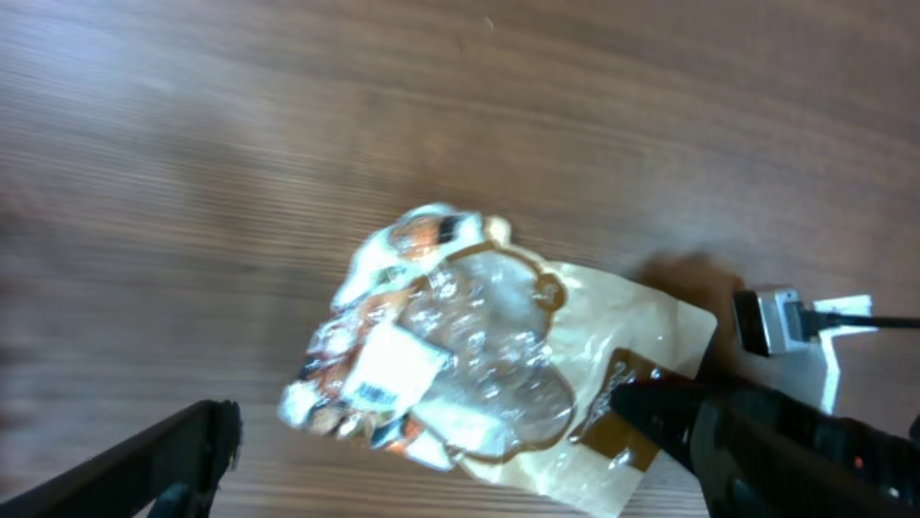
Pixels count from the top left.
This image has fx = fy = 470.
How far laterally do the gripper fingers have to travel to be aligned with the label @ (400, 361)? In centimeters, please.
Left 3.4 centimeters
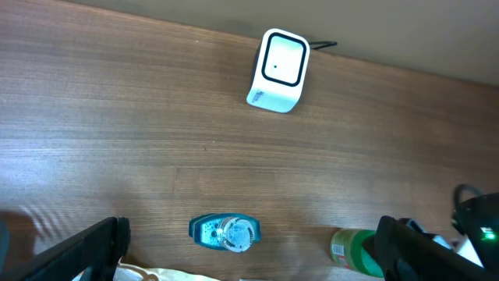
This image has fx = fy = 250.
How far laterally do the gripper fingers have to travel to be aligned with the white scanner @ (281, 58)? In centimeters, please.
Right 5.6 centimeters
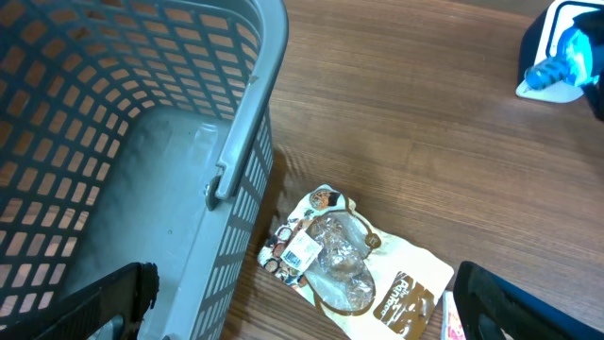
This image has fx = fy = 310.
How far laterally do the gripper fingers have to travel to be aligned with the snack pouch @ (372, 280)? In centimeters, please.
Right 9.2 centimeters
